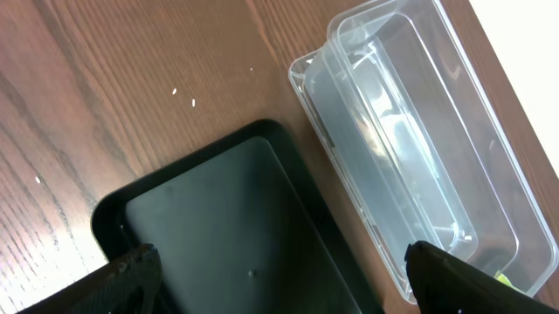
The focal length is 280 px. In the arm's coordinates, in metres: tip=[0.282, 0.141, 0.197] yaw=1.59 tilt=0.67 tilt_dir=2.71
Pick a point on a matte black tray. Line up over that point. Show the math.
Matte black tray: at (228, 209)
Spot straight below the gripper: (213, 216)
Error right in the picture: about 0.014 m
Error up in the picture: about 0.007 m
Picture right, in the arm's axes = (cos(yaw), sin(yaw)) = (cos(1.59), sin(1.59)) = (-0.019, 1.000)
Picture up, in the arm's axes = (-sin(yaw), cos(yaw)) = (-1.000, -0.019)
Move = error right * picture right + error up * picture up = 0.014 * (-0.019, 1.000) + 0.007 * (-1.000, -0.019) = (-0.007, 0.014) m
New position = tip + move = (0.282, 0.141) + (-0.007, 0.014) = (0.275, 0.155) m
Length of the move = sqrt((-0.007)^2 + 0.014^2) = 0.016 m
Already lined up (within 0.02 m)? 0.016 < 0.02, so yes
